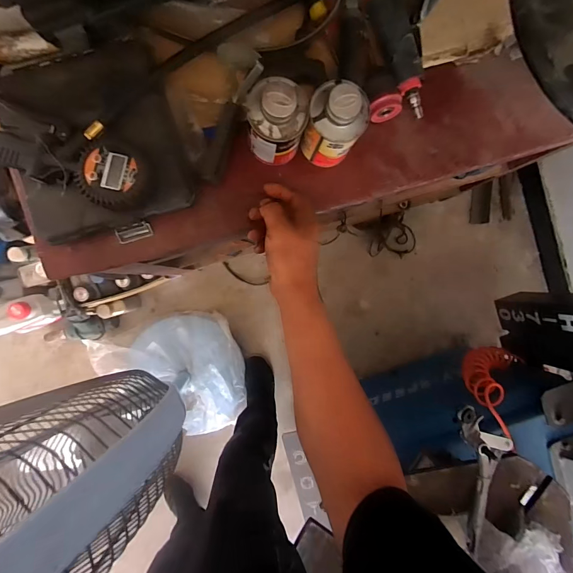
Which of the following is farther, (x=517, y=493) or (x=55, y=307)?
(x=55, y=307)

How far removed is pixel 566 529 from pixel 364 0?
35.56 inches

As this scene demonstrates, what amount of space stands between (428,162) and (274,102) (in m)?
0.246

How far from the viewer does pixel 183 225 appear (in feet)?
1.493

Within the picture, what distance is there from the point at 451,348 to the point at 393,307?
0.870 feet

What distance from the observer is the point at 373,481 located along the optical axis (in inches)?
14.73

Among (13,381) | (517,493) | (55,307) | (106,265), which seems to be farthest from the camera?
(13,381)

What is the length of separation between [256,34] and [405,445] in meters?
0.792

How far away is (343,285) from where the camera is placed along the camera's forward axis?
4.101 ft

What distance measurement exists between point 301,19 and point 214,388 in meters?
1.022

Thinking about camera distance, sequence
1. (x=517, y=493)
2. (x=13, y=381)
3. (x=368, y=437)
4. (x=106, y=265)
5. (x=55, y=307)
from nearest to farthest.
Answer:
(x=368, y=437) → (x=106, y=265) → (x=517, y=493) → (x=55, y=307) → (x=13, y=381)

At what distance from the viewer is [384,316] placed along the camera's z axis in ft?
4.288

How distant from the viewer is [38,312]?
1016 mm

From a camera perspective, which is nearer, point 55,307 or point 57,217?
point 57,217

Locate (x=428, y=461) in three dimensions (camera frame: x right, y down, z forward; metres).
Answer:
(0.285, 0.351, 0.694)

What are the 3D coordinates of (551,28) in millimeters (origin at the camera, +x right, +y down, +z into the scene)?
(194, -188, 256)

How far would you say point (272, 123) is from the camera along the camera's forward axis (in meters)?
0.375

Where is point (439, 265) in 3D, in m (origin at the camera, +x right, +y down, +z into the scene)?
(0.575, -0.077, 1.308)

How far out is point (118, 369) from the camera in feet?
3.557

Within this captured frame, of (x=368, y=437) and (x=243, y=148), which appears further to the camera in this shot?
(x=243, y=148)

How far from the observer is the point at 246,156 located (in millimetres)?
454

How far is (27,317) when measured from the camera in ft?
3.234

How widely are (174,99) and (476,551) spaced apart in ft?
2.658
